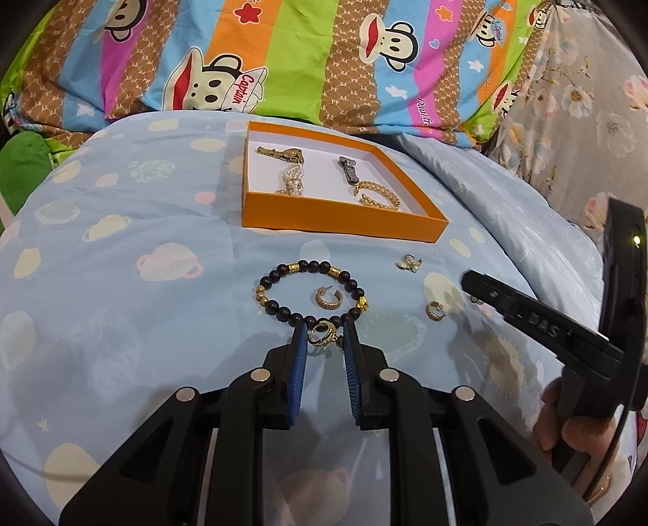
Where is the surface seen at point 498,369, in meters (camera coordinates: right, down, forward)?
(0.153, 0.093, 0.164)

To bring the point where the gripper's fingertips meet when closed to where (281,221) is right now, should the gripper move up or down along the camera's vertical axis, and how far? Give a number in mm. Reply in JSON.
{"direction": "up", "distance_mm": 68}

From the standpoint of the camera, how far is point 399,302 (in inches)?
7.27

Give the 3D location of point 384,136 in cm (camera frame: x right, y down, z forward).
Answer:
(15.2, -31.7, 55.7)

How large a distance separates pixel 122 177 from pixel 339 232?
0.776ft

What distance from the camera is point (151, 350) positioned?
0.10 metres

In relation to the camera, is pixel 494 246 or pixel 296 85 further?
pixel 296 85

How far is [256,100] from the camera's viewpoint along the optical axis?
429 millimetres

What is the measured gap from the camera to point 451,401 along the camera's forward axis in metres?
0.06

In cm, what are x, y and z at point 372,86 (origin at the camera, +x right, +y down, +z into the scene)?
(12.3, -44.8, 51.1)

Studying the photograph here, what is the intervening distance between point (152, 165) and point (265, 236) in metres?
0.17

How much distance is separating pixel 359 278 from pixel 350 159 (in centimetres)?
22.3

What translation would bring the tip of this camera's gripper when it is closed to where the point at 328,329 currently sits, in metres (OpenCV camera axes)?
(0.003, 0.006, 0.018)

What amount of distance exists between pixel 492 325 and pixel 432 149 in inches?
18.63

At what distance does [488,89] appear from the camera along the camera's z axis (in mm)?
675

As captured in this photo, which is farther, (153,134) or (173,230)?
(153,134)

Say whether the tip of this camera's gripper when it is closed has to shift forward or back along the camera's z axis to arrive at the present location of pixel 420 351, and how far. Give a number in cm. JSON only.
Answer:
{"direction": "forward", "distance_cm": 2.7}

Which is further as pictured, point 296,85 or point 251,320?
point 296,85

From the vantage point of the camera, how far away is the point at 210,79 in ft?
1.20

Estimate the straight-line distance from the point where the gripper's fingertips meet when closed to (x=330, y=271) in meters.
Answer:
0.06

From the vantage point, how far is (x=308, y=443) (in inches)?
3.88

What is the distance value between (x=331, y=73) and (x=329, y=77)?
1.7cm

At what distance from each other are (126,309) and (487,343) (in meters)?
0.28

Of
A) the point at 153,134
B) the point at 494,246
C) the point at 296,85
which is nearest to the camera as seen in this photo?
the point at 153,134

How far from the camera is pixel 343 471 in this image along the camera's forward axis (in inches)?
3.57

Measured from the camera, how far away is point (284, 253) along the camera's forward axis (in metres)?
0.18

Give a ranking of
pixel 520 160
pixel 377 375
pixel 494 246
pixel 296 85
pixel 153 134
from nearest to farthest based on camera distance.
pixel 377 375
pixel 153 134
pixel 494 246
pixel 296 85
pixel 520 160
